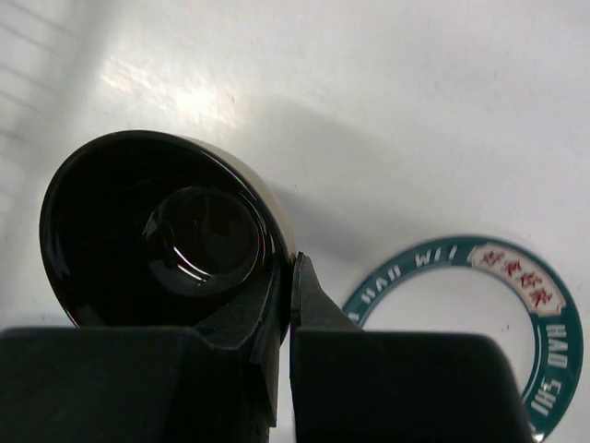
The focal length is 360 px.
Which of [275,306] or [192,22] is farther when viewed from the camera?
[192,22]

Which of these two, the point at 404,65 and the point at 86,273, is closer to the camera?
the point at 86,273

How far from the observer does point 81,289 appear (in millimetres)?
164

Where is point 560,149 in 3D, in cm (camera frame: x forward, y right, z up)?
(27.4, 19.7, 5.3)

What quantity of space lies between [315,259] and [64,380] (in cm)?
24.2

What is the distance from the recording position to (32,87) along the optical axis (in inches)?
9.39

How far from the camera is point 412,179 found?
0.268m

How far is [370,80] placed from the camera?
0.256m

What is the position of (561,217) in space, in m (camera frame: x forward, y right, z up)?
(0.282, 0.204, 0.002)

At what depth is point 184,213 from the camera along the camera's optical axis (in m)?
0.186

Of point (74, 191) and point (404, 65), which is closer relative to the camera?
point (74, 191)

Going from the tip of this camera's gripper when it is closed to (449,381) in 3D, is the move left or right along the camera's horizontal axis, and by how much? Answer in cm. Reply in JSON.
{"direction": "right", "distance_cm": 1.8}

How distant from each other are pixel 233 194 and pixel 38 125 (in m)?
0.167

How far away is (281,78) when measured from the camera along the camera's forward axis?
251 mm

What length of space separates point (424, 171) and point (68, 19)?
264 mm

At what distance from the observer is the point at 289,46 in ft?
0.816

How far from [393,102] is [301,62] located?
0.232ft

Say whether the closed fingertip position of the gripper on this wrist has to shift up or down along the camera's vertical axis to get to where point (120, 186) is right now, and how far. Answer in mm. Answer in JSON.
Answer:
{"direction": "up", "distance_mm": 33}

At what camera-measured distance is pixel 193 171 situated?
0.553 ft

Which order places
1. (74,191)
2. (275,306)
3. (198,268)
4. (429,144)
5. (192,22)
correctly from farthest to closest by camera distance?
(429,144)
(192,22)
(198,268)
(74,191)
(275,306)

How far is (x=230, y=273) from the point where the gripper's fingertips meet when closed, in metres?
0.055

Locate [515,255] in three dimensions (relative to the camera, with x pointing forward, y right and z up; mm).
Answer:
(263, 156, -26)

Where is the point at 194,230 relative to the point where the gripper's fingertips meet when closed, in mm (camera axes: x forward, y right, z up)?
(40, -51, 13)

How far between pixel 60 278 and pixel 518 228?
0.989 ft

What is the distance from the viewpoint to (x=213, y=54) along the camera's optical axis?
0.805 ft

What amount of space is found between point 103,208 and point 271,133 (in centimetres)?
12.7

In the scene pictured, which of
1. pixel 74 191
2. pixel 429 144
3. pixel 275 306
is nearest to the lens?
pixel 275 306
